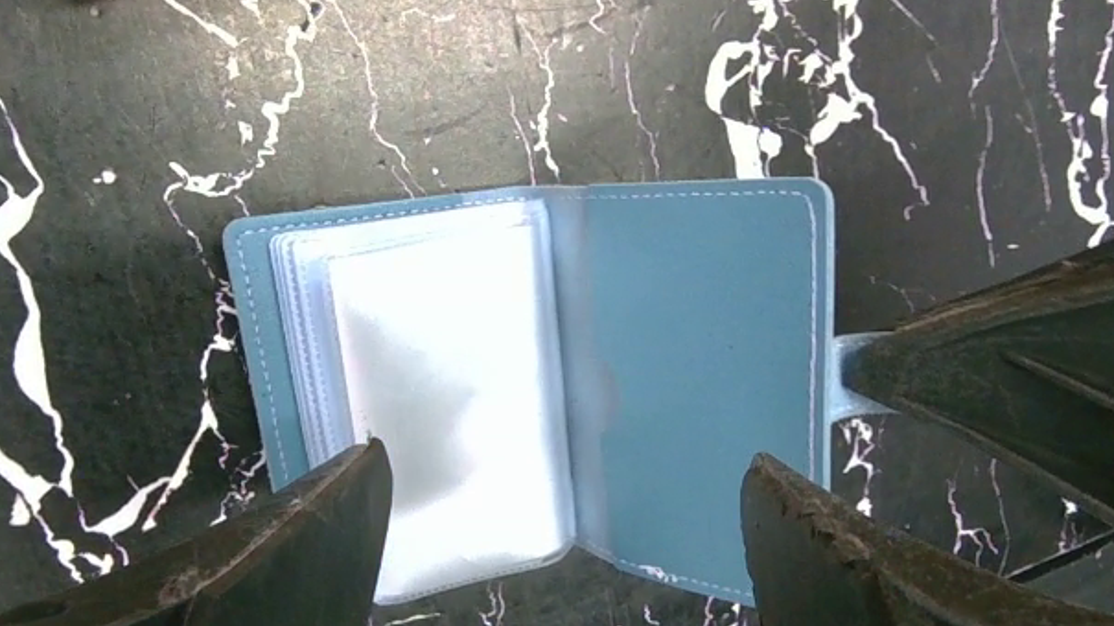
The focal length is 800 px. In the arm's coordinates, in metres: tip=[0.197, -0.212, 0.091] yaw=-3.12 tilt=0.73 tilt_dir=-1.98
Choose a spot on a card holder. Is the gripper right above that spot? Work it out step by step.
Card holder: at (691, 361)
Where the gripper would land: (480, 389)
Error right in the picture: about 0.041 m
Error up in the picture: about 0.011 m
Picture right, in the arm's axes = (cos(yaw), sin(yaw)) = (cos(-3.12), sin(-3.12)) = (-1.000, -0.022)
Picture up, in the arm's axes = (-sin(yaw), cos(yaw)) = (0.022, -1.000)
Move = error right * picture right + error up * picture up = 0.041 * (-1.000, -0.022) + 0.011 * (0.022, -1.000) = (-0.041, -0.012) m
Goal = tip + move = (0.197, -0.212) + (-0.041, -0.012) = (0.156, -0.224) m
Length of the move = sqrt((-0.041)^2 + (-0.012)^2) = 0.043 m
Lined up (within 0.02 m)? 0.043 >= 0.02, so no
